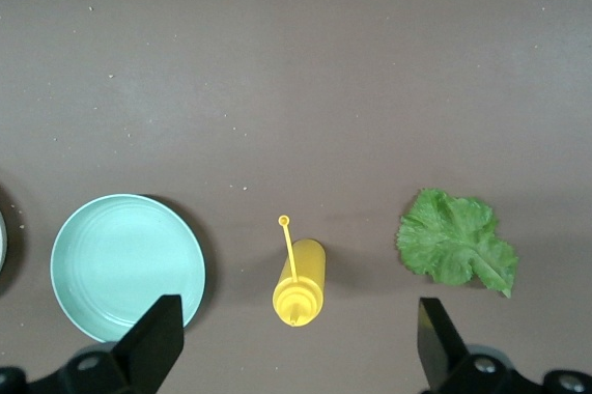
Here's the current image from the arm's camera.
Query: Suppose the lettuce at (449, 242) slid a tiny bit right within the picture. Would its on-screen distance from the yellow squeeze bottle at (300, 288) grow? Answer in JSON.
Result: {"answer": "yes"}
Query: To centre the mint-green plate at (124, 251) in a zoomed-in view, which direction should the view window pan, left or right? Answer in JSON.
Result: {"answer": "left"}
